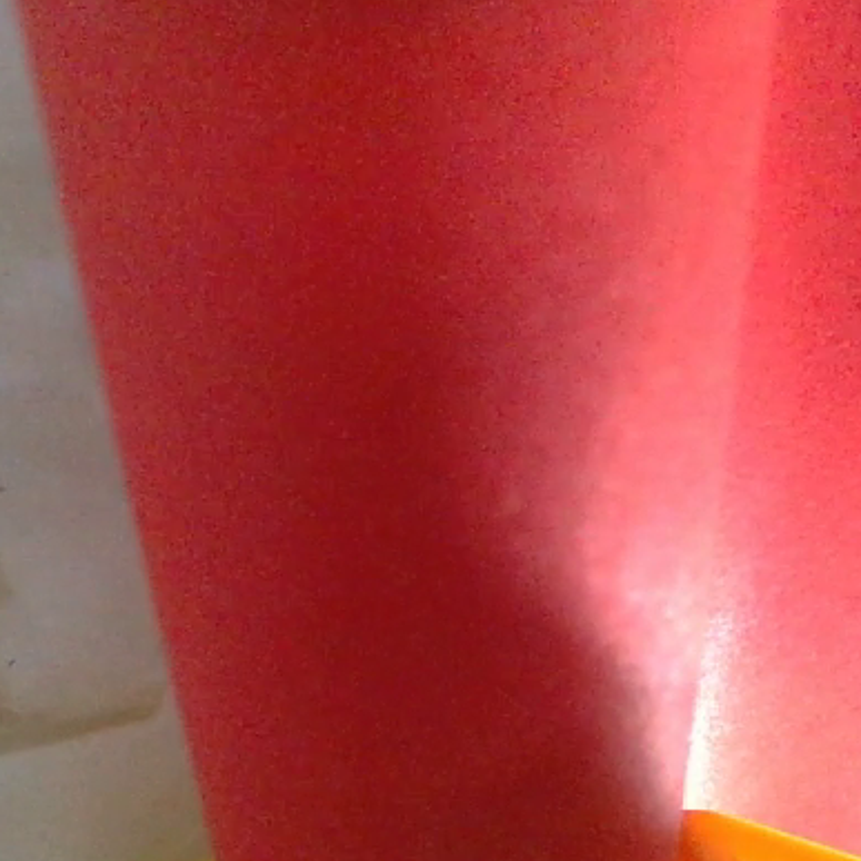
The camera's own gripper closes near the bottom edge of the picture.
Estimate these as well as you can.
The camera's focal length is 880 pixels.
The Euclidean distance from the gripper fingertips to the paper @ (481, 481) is 2.2 inches.
